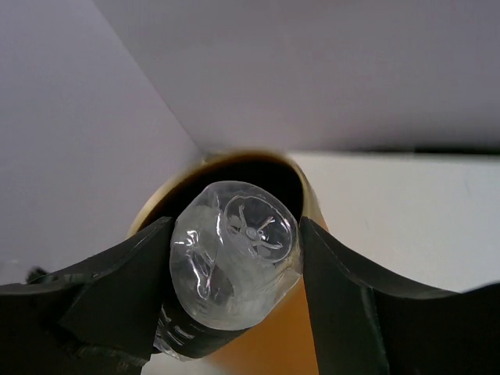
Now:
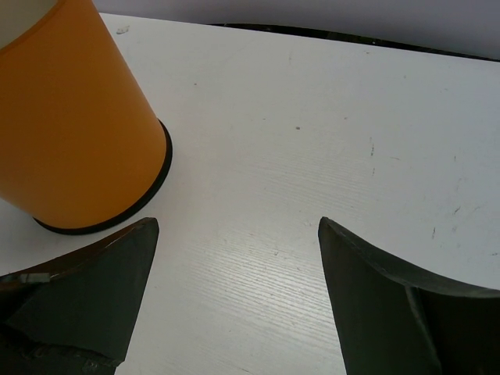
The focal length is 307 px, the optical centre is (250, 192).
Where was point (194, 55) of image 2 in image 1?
[351, 179]
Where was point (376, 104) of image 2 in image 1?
out of view
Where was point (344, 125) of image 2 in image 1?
out of view
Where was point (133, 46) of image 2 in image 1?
hidden
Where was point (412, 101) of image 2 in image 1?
out of view
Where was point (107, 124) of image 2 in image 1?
hidden
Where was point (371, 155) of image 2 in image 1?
out of view
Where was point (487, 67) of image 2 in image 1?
out of view
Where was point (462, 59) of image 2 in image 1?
out of view
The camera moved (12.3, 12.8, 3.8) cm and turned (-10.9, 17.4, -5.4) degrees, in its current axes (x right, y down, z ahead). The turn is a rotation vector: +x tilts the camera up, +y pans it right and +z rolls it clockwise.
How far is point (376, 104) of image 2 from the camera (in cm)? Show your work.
Same point in image 1: out of view, so can't triangulate
Depth by eye: about 46.3 cm
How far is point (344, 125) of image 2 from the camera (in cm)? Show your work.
Same point in image 1: out of view, so can't triangulate
Depth by eye: about 45.2 cm
